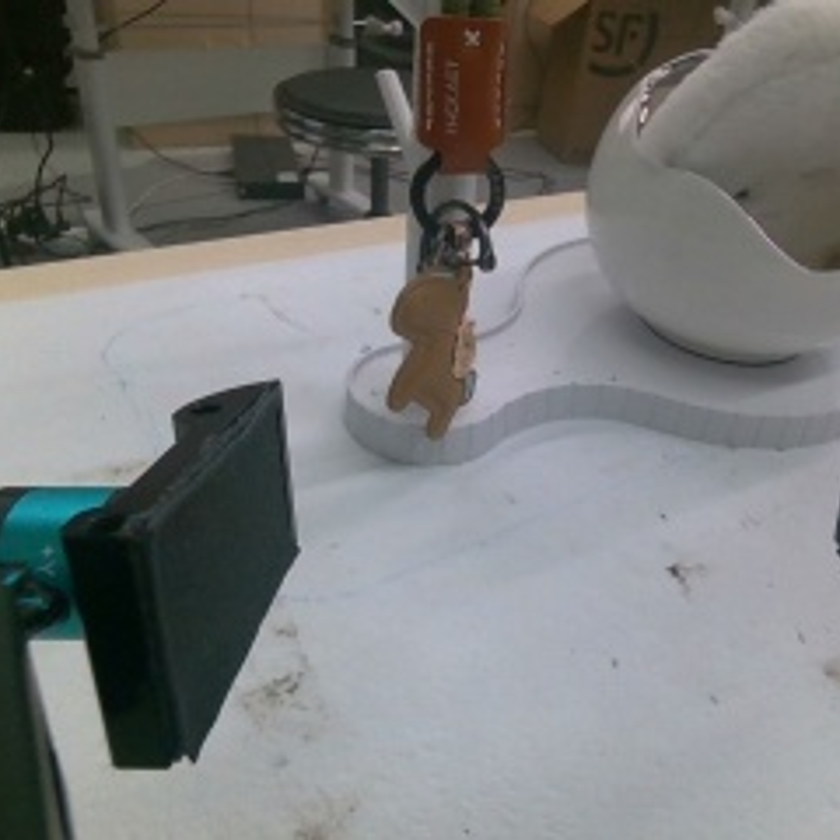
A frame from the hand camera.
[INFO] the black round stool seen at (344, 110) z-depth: 1017 millimeters
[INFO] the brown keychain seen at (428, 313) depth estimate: 228 millimeters
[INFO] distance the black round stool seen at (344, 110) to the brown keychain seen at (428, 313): 898 millimeters
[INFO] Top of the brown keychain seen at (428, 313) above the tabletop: 66 millimeters
